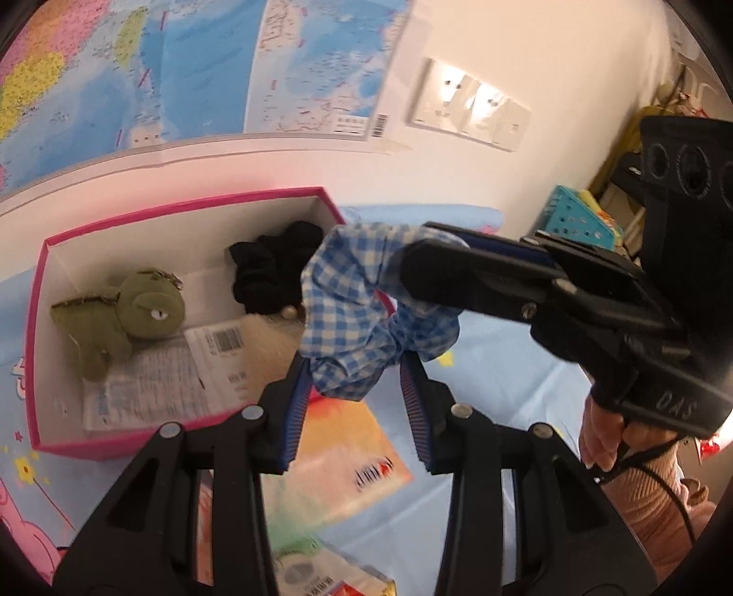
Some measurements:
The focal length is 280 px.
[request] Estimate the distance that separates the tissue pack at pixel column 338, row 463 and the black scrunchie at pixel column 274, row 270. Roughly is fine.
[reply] About 17 centimeters.
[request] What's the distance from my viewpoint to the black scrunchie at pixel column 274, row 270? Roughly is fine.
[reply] About 24 centimeters.
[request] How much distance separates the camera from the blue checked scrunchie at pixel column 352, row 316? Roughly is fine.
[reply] About 10 centimeters.
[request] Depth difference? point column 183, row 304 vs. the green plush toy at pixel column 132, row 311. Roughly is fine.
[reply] About 4 centimeters.
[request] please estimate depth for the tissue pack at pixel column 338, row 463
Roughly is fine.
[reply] About 16 centimeters.
